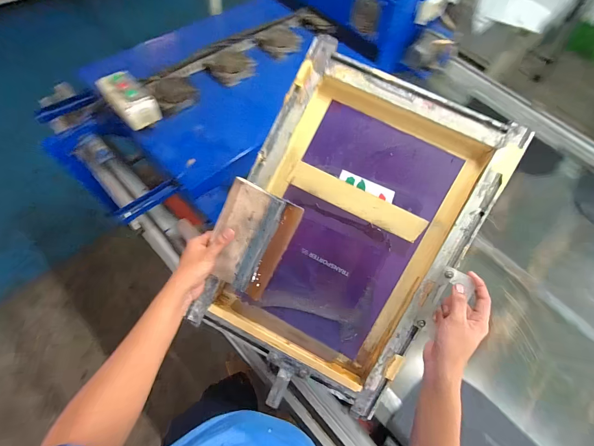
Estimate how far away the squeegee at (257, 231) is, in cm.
48.5
